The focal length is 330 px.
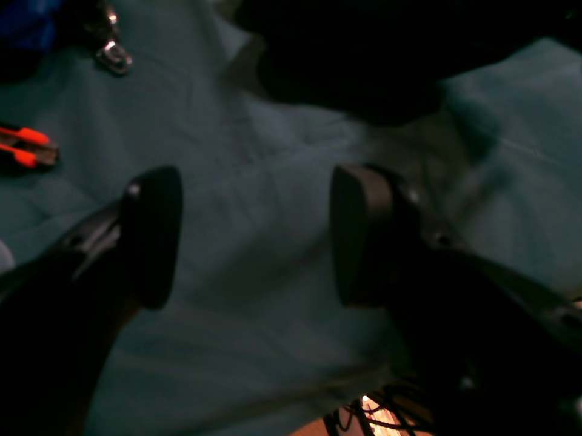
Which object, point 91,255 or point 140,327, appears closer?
point 91,255

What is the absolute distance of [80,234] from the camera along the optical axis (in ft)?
0.247

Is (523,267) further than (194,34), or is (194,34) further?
(194,34)

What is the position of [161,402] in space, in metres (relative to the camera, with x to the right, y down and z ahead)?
(-0.086, 0.122, 0.210)

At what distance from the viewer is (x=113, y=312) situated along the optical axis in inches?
3.13

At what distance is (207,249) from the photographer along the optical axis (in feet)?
0.806

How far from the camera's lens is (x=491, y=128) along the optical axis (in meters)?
0.290

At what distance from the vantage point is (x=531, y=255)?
25.2 cm

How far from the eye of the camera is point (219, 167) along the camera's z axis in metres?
0.271

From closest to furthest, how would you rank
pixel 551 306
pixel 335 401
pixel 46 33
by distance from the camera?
pixel 551 306 → pixel 335 401 → pixel 46 33

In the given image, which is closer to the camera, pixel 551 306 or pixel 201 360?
pixel 551 306

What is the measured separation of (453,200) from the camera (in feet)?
0.872

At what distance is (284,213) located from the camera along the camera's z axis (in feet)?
0.844

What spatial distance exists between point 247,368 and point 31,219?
21.0 cm

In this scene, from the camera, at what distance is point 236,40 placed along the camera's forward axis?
0.319 meters

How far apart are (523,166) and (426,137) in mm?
78

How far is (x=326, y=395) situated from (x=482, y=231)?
0.542 feet

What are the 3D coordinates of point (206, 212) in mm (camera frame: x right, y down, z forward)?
(-67, -5, 256)

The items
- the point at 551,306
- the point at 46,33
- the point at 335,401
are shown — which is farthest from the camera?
the point at 46,33

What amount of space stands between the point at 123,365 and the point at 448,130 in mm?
312

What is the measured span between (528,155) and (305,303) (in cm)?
22.0

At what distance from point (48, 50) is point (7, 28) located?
33 mm

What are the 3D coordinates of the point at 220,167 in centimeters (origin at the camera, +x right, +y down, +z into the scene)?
(-5.9, -4.2, 27.1)
